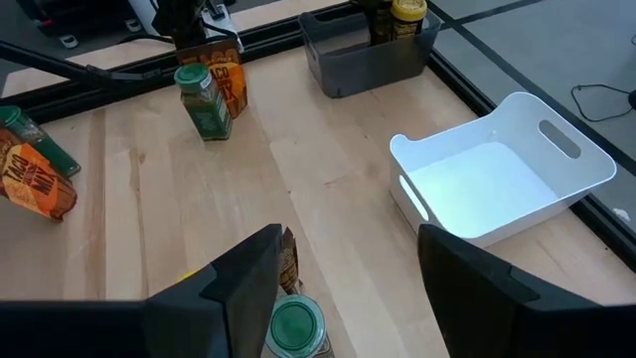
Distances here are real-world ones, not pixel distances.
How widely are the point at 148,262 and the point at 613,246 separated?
52.1cm

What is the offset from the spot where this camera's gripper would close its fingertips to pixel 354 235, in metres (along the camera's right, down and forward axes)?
(0.030, 0.046, 0.270)

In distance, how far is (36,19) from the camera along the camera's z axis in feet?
6.839

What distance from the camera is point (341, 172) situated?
433 millimetres

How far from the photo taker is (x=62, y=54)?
2117 millimetres

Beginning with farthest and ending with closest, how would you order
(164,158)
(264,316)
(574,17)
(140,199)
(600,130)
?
(574,17), (600,130), (164,158), (140,199), (264,316)

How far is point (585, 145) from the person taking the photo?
1.101ft

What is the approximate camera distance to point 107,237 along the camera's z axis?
1.317ft

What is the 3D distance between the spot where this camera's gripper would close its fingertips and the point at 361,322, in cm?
25.2

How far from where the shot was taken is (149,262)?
1.241ft

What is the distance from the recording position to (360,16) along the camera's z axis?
0.568m

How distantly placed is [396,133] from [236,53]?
25.0 cm

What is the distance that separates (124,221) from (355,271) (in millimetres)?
301

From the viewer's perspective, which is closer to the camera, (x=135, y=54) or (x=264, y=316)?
(x=264, y=316)

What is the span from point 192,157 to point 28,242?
0.738 feet

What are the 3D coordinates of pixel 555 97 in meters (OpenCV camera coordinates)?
(1.209, -0.421, 1.640)

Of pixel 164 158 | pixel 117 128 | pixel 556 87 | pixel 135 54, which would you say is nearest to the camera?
pixel 164 158

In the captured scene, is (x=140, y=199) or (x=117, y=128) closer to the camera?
(x=140, y=199)

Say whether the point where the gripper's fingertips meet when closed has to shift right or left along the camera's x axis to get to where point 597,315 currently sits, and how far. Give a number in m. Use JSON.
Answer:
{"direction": "right", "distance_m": 0.028}

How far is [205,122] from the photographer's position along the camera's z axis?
0.451 meters

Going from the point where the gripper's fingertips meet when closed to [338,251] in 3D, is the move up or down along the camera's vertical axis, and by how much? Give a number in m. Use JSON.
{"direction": "down", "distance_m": 0.063}

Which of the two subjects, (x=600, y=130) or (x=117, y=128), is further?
(x=600, y=130)

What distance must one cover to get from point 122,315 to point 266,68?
587mm

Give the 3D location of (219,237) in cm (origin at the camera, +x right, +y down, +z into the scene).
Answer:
(-12.2, 7.0, 39.1)

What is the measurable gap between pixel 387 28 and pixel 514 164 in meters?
0.268

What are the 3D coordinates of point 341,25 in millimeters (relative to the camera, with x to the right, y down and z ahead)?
(38, -269, 559)

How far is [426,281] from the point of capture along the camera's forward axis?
9.8 cm
